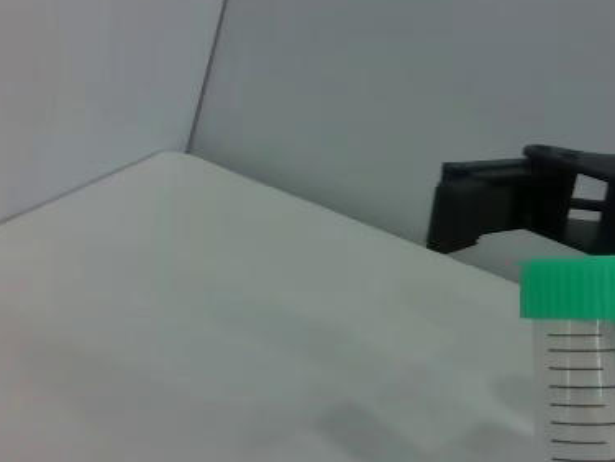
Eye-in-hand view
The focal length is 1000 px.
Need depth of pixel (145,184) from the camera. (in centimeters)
77.0cm
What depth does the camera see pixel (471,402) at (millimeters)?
608mm
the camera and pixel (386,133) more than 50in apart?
no
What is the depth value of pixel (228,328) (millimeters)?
604mm
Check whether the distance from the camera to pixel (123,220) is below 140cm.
yes
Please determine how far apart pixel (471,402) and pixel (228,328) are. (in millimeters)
155mm
